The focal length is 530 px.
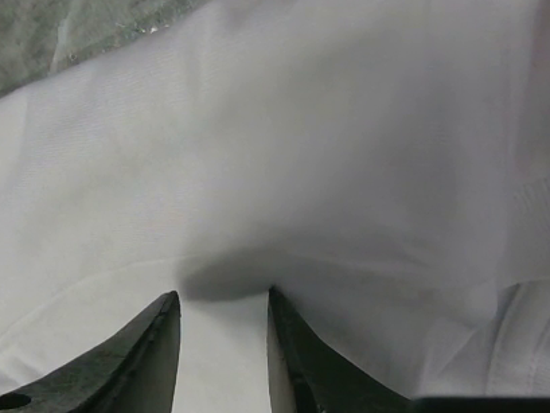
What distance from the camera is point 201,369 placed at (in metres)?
0.171

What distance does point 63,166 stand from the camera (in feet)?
0.460

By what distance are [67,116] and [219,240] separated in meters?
0.051

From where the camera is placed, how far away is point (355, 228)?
0.417ft

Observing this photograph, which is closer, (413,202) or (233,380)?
(413,202)

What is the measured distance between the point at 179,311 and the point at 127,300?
2.1 centimetres

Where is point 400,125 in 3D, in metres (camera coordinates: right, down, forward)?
(0.026, -0.017, 0.113)

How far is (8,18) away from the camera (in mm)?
137

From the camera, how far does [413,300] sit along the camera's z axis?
0.433ft

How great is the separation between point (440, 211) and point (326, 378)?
5.0cm

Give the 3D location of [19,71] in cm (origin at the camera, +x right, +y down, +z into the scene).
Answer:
(-7.1, -3.7, 14.3)

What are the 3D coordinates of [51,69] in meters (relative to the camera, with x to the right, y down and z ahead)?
(-0.060, -0.037, 0.140)

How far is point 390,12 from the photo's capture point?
0.103 meters

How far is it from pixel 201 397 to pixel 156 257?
2.33 inches

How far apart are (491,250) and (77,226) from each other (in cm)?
11.2

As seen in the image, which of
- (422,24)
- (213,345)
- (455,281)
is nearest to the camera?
(422,24)

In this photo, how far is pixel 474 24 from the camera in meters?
0.100

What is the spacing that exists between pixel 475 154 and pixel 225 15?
59mm

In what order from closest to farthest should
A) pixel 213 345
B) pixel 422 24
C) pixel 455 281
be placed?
pixel 422 24 < pixel 455 281 < pixel 213 345

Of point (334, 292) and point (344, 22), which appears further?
point (334, 292)

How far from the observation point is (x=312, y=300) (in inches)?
5.57

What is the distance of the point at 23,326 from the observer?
0.184 metres
